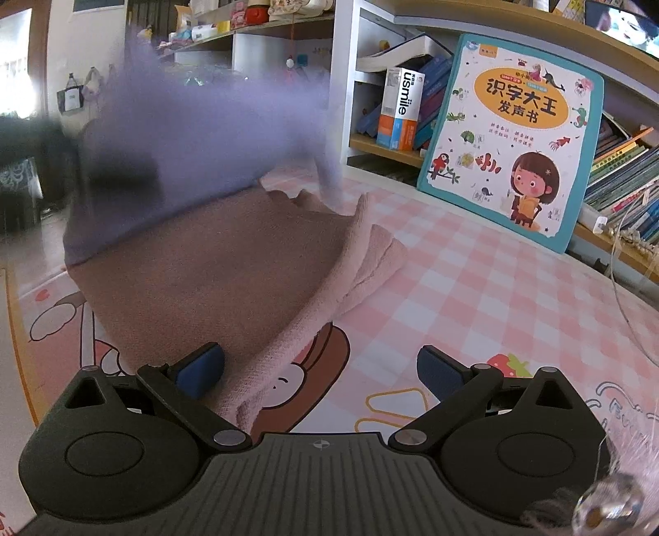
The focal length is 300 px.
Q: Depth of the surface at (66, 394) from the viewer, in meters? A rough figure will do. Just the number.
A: 0.06
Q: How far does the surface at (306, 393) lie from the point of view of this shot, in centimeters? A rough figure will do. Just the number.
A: 15
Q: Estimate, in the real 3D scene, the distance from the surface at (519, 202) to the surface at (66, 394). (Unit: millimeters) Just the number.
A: 464
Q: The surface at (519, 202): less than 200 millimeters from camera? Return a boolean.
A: False
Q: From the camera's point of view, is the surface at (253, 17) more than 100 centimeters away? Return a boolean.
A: False
